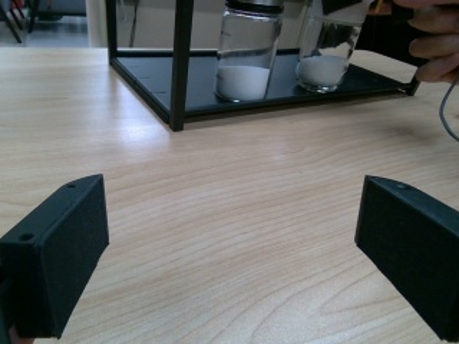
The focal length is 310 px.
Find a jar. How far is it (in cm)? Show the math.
Location: (251, 29)
Edges: (220, 45), (274, 53)
Size in the image = sqrt((274 - 220)^2 + (53 - 45)^2) = 55 px
Physical size ≈ 5.3 cm
Distance from the camera = focal length * physical size / size in the image = 310 * 5.3 / 55 = 29.9 cm
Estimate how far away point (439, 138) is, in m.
0.339
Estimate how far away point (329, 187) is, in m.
0.235
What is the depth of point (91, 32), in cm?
178.7
